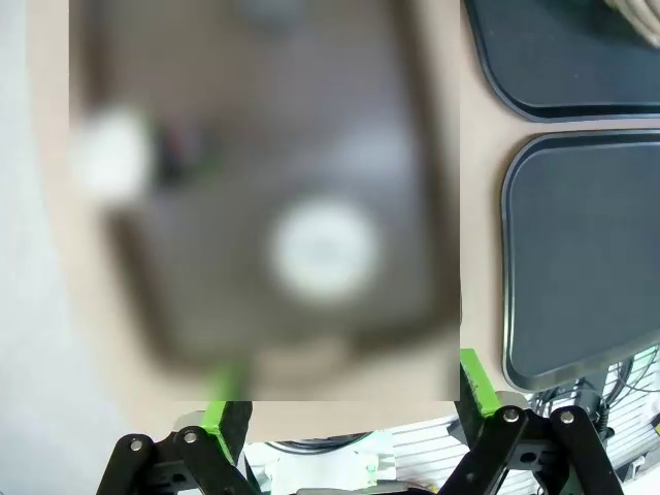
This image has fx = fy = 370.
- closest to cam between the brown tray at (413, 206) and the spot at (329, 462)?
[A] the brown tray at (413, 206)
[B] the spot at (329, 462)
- [A]
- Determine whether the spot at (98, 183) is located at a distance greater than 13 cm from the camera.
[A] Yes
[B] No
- [A]
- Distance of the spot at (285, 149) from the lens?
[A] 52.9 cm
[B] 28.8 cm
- [B]
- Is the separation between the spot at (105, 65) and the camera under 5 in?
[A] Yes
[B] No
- [B]
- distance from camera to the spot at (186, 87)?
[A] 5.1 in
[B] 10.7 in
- [B]
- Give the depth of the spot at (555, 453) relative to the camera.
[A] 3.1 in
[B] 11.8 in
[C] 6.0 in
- [A]
